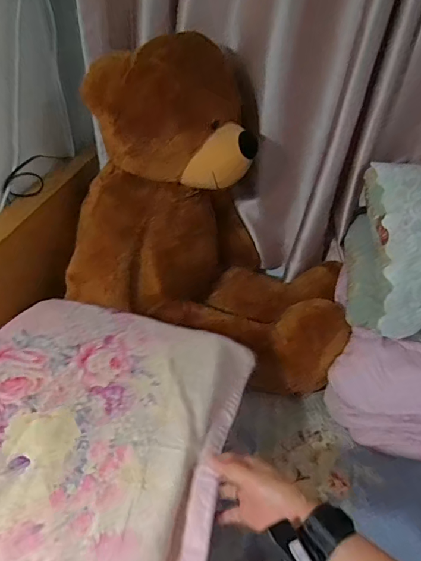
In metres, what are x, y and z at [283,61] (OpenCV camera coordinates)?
(0.163, -0.485, 0.965)

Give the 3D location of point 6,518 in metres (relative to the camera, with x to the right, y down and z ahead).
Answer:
(-0.212, 0.248, 0.455)

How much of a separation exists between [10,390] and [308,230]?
2.670 feet

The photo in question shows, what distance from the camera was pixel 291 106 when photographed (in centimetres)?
101.8

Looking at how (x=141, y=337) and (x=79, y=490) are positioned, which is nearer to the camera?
(x=79, y=490)

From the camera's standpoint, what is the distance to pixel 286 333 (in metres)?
0.943

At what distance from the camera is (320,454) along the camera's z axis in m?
0.882

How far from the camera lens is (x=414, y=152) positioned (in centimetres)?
102.8

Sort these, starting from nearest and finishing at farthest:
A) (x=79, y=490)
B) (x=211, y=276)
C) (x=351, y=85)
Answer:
(x=79, y=490), (x=351, y=85), (x=211, y=276)

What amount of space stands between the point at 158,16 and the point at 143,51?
0.219 m

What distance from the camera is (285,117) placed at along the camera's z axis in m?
1.037

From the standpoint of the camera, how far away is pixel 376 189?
92.6 centimetres

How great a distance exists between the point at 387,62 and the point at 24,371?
89.2 centimetres

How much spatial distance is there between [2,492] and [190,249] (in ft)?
2.225

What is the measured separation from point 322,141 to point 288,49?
0.712ft

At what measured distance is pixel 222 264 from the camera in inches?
45.59

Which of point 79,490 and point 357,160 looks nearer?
point 79,490

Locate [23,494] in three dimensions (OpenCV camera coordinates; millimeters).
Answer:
(-205, 235, 477)

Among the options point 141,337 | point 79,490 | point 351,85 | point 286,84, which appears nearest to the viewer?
point 79,490

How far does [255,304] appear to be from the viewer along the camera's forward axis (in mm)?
1100

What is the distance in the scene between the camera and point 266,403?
969 mm

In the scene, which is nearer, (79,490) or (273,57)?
(79,490)

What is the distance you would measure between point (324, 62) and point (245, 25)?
191 mm
